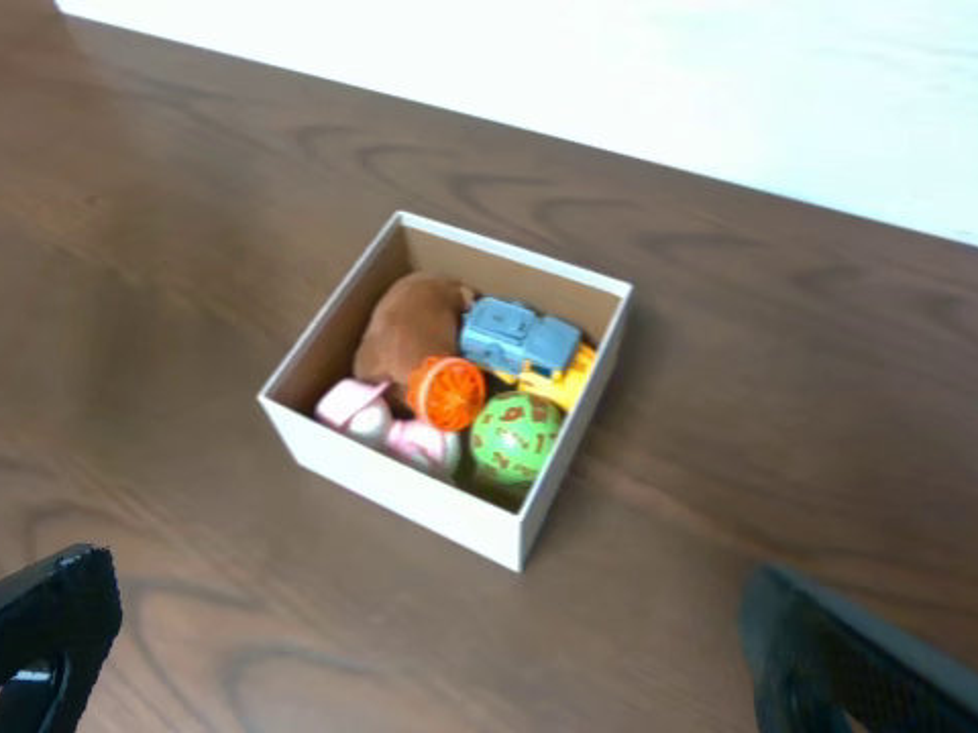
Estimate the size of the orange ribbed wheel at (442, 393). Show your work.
True size ≈ 5.3 cm
Endpoints: (408, 393), (485, 393)
Apparent size = 485 − 408 = 77 px
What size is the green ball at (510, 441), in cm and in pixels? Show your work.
True size ≈ 6.1 cm
Endpoints: (496, 481), (527, 395)
Apparent size = √((527 − 496)² + (481 − 395)²) = 91 px
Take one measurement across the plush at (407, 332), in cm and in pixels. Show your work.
True size ≈ 6.4 cm
Endpoints: (373, 315), (451, 355)
Apparent size = √((451 − 373)² + (355 − 315)²) = 88 px
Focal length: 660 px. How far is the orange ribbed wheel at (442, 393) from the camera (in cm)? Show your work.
Distance = focal length × true size / apparent size = 660 × 5.3 / 77 = 45.4 cm
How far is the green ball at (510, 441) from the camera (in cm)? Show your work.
Distance = focal length × true size / apparent size = 660 × 6.1 / 91 = 44.2 cm
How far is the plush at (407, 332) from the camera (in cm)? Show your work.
Distance = focal length × true size / apparent size = 660 × 6.4 / 88 = 48.0 cm
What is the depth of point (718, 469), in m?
0.472
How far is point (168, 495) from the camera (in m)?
0.510
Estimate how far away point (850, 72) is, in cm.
49.7
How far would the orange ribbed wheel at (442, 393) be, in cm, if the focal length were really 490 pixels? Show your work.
Distance = focal length × true size / apparent size = 490 × 5.3 / 77 = 33.7 cm
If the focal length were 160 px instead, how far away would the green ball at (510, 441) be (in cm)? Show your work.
Distance = focal length × true size / apparent size = 160 × 6.1 / 91 = 10.7 cm
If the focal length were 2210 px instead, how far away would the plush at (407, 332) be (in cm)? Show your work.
Distance = focal length × true size / apparent size = 2210 × 6.4 / 88 = 160.7 cm
